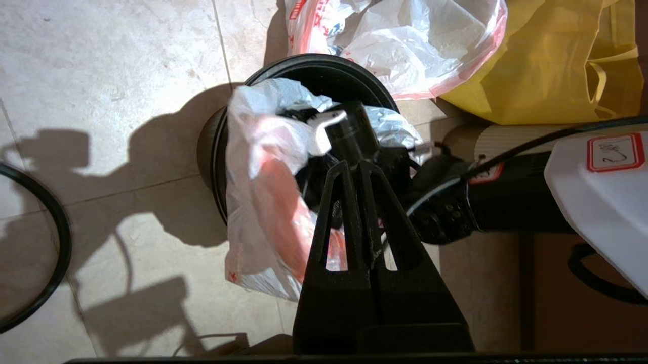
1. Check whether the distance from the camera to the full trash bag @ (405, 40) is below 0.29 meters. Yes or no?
No.
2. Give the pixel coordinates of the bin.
(324, 62)
